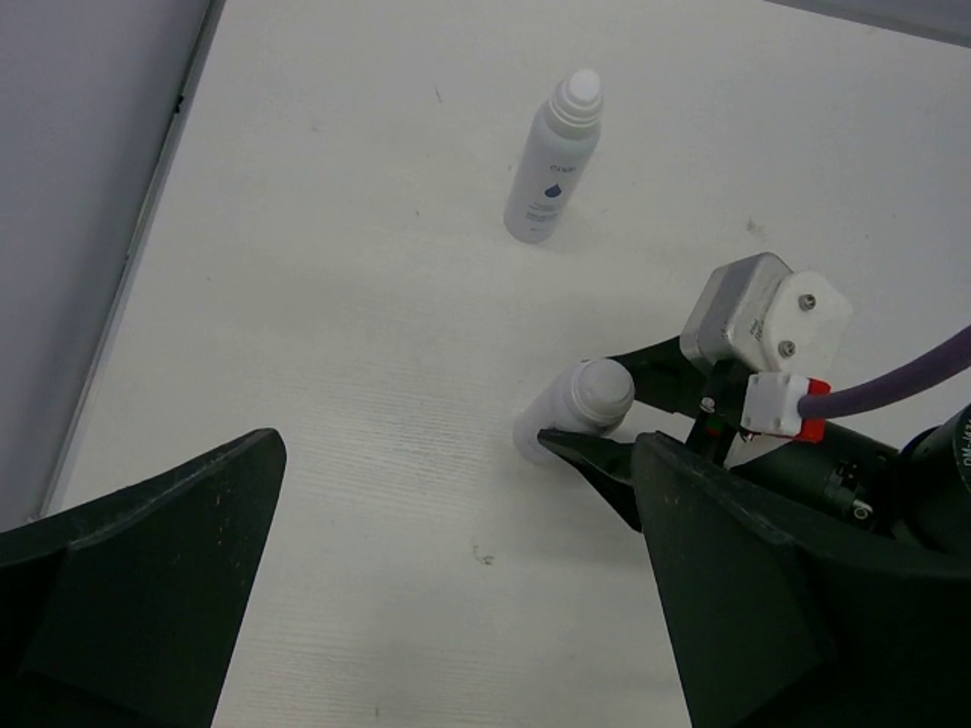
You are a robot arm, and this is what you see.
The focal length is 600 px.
gripper aperture needed for the white bottle at [565, 135], in cm? 4.0 centimeters
